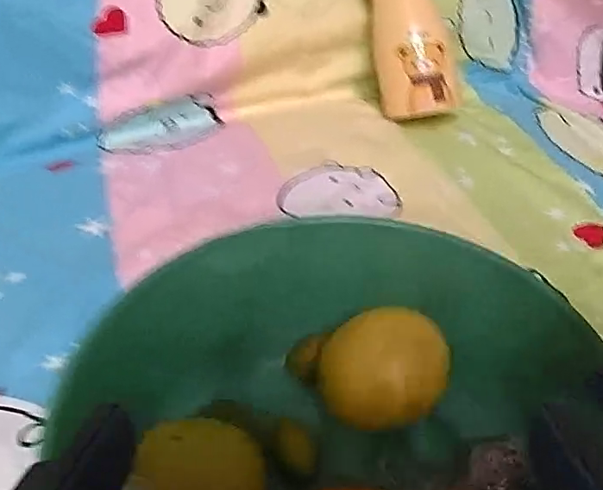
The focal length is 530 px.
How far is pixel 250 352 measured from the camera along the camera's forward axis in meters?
0.236

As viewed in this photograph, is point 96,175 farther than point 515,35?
No

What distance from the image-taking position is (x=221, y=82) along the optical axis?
431 millimetres

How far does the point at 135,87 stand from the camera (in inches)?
15.89

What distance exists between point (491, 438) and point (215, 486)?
0.124 metres

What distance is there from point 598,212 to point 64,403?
0.394 meters

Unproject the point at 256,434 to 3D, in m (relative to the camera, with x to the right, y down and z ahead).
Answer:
(-0.020, 0.081, 0.218)

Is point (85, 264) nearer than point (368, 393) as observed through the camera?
No

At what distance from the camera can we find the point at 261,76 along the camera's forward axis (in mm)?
445

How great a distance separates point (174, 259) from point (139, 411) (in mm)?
62

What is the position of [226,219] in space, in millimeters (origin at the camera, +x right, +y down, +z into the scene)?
(-47, -16, 332)

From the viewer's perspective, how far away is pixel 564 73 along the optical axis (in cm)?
57.2

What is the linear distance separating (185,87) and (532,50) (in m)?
0.401

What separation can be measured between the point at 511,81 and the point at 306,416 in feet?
1.535

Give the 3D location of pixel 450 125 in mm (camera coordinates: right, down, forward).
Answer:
(131, -107, 450)

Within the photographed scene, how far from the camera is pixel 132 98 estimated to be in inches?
16.12

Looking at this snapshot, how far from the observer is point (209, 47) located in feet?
1.323

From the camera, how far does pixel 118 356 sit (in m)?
0.187

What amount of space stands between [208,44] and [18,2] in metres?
0.164

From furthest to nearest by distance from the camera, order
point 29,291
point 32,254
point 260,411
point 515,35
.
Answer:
point 515,35, point 32,254, point 29,291, point 260,411

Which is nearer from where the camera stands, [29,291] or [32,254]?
[29,291]

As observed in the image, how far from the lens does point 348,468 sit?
8.52 inches

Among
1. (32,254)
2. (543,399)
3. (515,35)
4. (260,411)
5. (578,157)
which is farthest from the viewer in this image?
(515,35)
